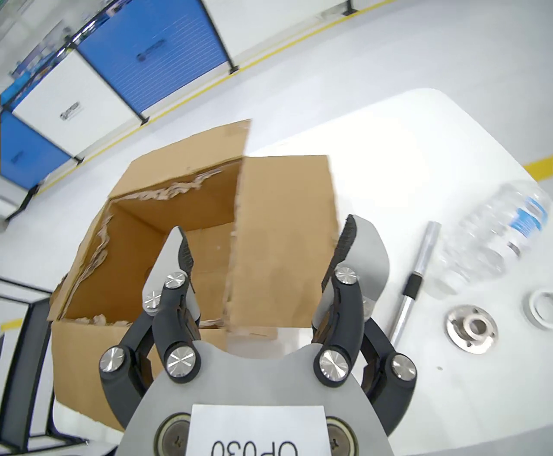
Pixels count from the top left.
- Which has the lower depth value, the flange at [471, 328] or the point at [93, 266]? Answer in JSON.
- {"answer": "flange at [471, 328]"}
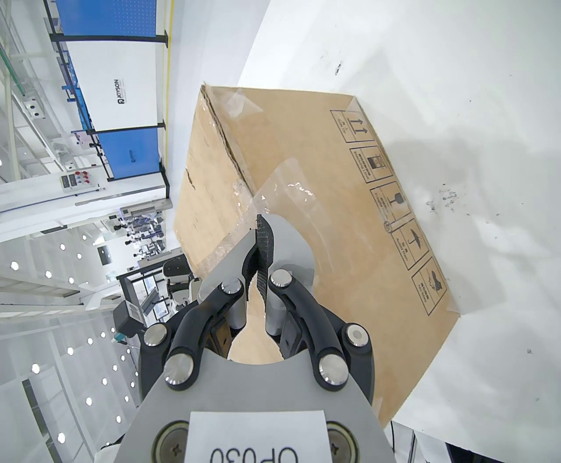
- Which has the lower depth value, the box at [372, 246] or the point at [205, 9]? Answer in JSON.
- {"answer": "box at [372, 246]"}
